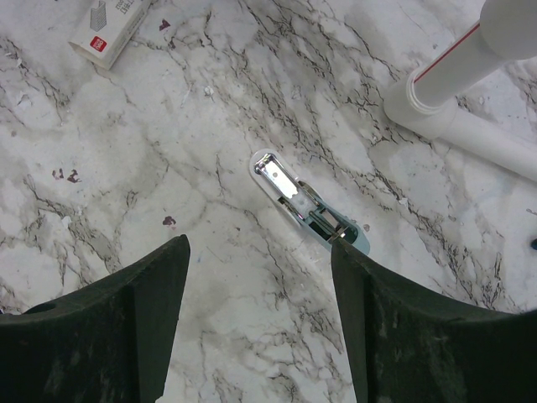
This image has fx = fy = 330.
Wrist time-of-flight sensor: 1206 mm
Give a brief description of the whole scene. Two dark gripper fingers reach in from the bottom over a marble-patterned surface. A slim object with a shiny metal part lies in the middle, with white pipes at the upper right and part of a small white box at the upper left. A few small dark reddish bits are scattered around.
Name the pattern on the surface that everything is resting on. Grey and white marble veining
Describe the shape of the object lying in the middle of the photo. It is long and narrow with rounded ends.
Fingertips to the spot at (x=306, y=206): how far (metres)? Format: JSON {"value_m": 0.10}
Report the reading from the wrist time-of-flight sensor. 1206 mm
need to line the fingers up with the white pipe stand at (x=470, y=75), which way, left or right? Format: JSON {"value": "right"}
